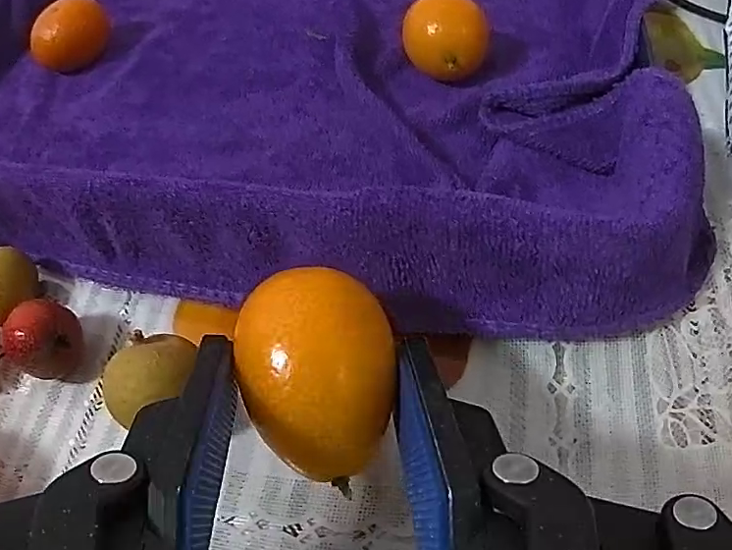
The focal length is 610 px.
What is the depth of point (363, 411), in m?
0.100
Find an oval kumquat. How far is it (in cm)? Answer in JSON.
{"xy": [315, 384], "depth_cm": 9.9}
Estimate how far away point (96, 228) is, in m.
0.168
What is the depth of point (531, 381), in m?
0.134
